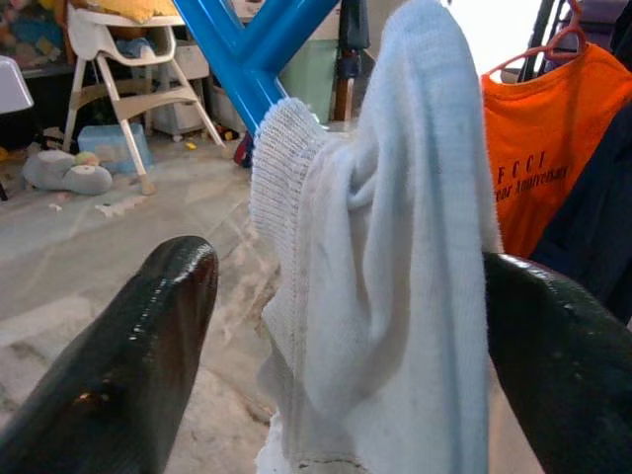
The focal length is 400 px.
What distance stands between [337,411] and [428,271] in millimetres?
53

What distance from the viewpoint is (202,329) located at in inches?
3.42

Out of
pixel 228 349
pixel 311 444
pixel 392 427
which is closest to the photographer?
pixel 392 427

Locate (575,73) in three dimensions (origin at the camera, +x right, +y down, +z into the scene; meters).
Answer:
(0.403, -0.257, 0.629)

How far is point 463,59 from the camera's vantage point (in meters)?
0.086

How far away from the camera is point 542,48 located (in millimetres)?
589

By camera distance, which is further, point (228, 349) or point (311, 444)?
point (228, 349)

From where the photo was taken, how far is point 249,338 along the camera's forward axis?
1.056m

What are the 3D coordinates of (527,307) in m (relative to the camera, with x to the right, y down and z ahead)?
(0.039, 0.013, 0.075)

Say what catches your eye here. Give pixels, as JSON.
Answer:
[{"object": "white cloth", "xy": [394, 247]}]

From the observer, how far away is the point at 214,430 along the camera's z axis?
90.1 centimetres

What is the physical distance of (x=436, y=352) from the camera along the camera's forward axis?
76mm

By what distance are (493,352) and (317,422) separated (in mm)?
61

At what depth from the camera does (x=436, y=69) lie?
0.087 metres

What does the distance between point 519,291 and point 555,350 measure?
12 millimetres

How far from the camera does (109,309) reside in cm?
7.1

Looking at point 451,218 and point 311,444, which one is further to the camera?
point 311,444

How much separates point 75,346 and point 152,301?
0.043 ft
